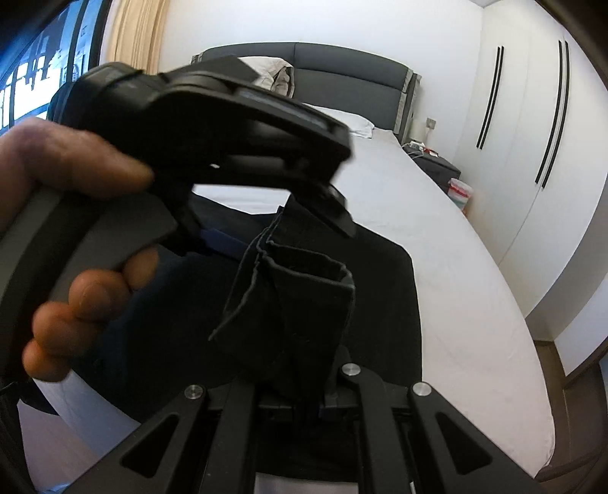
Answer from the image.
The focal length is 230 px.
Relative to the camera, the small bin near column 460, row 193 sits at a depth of 1.33 m.
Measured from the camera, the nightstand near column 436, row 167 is 1.46 m away.
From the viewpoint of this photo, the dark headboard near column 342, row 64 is 1.35 m away.
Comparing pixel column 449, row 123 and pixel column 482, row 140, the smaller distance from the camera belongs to pixel column 482, row 140.
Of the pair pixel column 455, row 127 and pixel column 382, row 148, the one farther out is pixel column 455, row 127.
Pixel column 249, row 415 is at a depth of 0.06 m.
